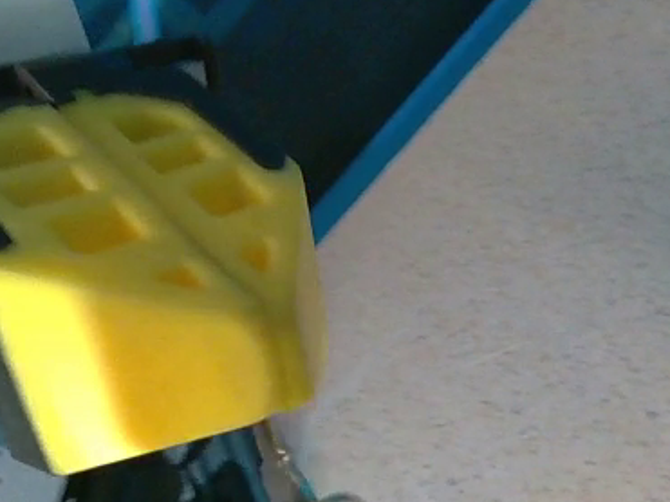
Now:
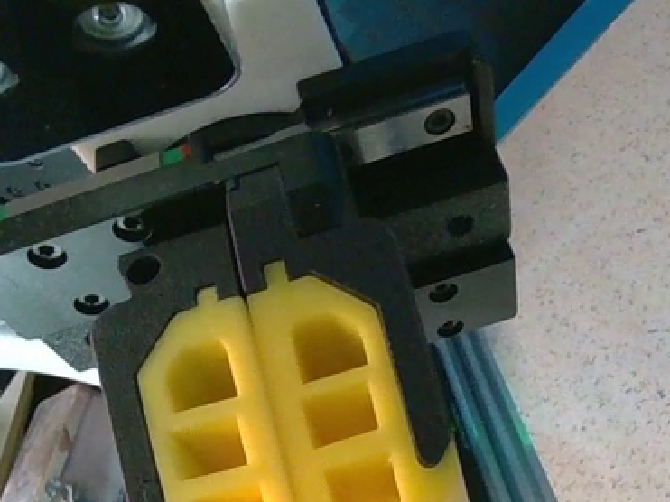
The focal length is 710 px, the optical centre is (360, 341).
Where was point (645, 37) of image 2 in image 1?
[413, 176]
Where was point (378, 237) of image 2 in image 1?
moved
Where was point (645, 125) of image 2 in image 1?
[419, 247]
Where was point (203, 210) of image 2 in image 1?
moved
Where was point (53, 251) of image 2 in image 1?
moved
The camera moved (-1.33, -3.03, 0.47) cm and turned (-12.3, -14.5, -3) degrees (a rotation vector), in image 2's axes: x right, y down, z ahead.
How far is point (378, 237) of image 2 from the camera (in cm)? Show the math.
Match in image 1: it moved, so can't triangulate
Estimated depth ≈ 11.1 cm
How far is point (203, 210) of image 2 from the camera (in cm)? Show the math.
Match in image 1: it moved, so can't triangulate
Estimated depth ≈ 12.3 cm
